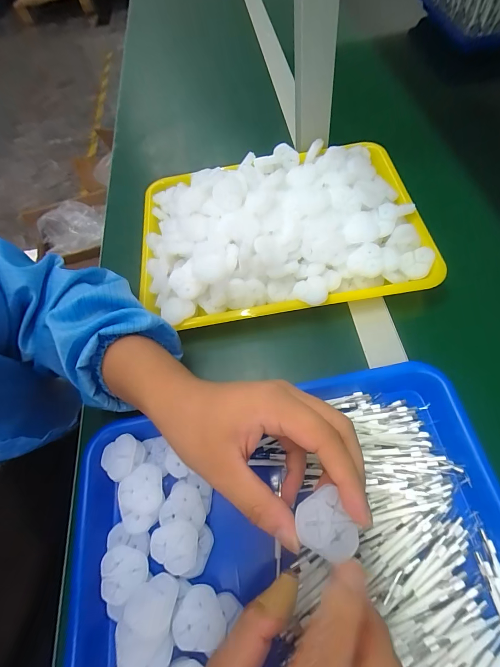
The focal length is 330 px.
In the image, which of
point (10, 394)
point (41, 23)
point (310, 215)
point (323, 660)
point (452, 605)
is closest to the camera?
point (323, 660)

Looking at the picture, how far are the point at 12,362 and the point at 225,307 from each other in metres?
0.20

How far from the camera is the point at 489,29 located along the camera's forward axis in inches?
22.11

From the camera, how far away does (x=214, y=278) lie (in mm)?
346

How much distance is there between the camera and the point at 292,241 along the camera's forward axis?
0.35 meters

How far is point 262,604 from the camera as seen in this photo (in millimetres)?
184

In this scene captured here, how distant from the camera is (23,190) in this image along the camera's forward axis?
155.7cm

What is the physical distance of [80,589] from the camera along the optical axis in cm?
27.0

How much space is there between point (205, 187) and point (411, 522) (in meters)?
0.39

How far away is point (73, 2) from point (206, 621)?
9.539ft

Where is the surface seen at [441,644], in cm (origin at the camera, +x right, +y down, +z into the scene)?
(12.9, 20.8, 22.0)

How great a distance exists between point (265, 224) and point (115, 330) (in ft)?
0.64

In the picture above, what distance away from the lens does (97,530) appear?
0.29 m

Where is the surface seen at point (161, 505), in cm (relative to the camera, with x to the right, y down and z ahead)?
(-7.2, 14.0, 27.4)

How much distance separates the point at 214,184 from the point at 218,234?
2.54 inches

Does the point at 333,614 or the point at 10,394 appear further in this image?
the point at 10,394

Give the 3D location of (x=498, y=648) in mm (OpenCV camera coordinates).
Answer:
(166, 209, 218)

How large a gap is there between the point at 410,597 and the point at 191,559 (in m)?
0.16

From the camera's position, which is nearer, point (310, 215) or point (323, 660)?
point (323, 660)

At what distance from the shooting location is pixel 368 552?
24.8cm

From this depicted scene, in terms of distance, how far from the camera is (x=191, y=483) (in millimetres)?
285

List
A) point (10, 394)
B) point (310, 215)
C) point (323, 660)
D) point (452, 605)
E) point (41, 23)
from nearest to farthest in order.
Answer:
point (323, 660)
point (452, 605)
point (10, 394)
point (310, 215)
point (41, 23)

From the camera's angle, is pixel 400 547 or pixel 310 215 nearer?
pixel 400 547
